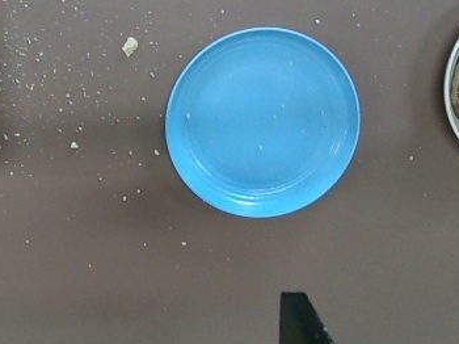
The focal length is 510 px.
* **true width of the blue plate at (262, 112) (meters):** 0.196
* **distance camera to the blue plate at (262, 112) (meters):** 0.530
